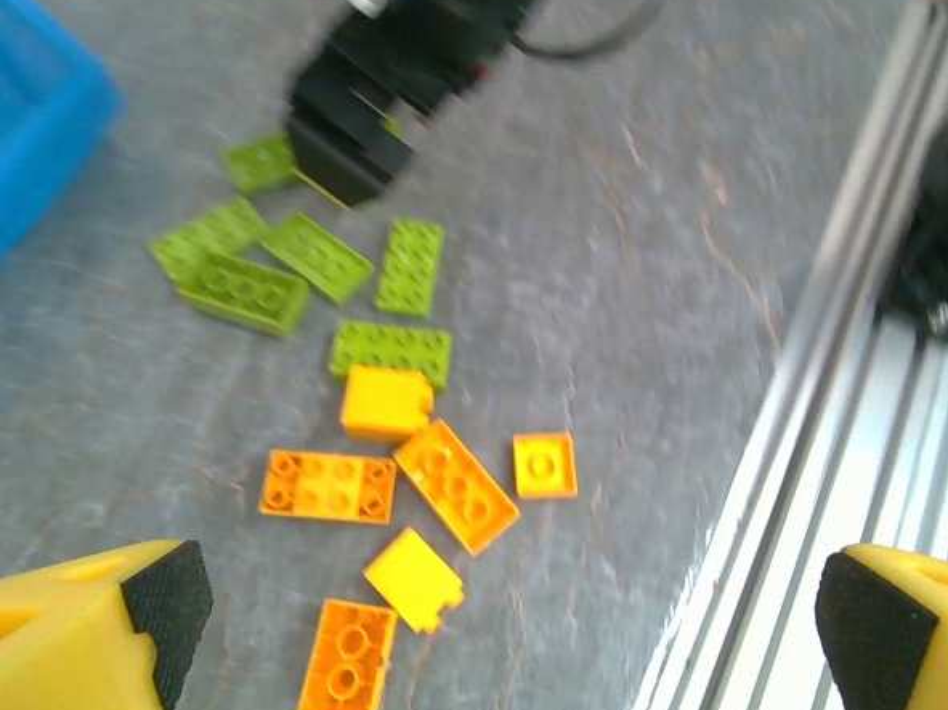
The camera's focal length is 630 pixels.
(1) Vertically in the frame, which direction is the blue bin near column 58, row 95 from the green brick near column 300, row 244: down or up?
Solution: Up.
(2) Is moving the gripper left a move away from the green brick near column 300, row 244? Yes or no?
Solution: No.
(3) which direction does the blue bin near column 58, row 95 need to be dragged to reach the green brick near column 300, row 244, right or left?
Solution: Right.
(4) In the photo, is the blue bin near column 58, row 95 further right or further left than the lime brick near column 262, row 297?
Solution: Left.
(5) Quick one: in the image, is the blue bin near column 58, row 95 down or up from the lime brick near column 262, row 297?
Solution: Up.
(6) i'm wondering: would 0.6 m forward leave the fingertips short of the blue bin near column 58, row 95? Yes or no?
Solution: No.
